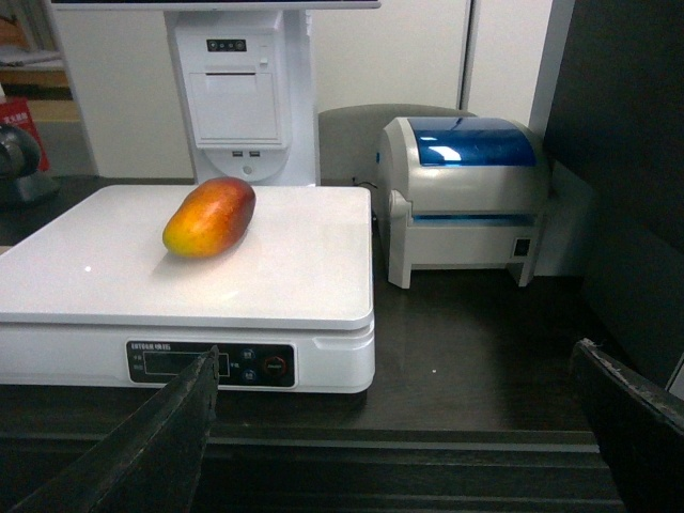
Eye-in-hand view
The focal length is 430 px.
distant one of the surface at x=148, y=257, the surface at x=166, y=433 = the surface at x=148, y=257
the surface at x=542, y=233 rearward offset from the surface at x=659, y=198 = 206 mm
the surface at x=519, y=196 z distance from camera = 460 mm
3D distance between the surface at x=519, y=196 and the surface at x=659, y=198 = 177 mm
